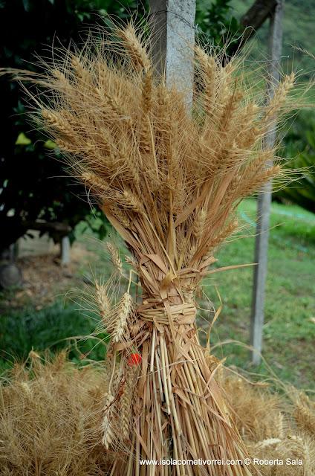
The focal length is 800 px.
Could you tell me how far apart the knot of straw near (168, 313) and the dried straw near (165, 225) really are? 0.16m
How long do you think the knot of straw near (168, 313) is? 0.10m
What depth would a depth sensor at the camera report for the knot of straw near (168, 313)? 1.41m
Depth reading at the dried straw near (165, 225)? 1.44m
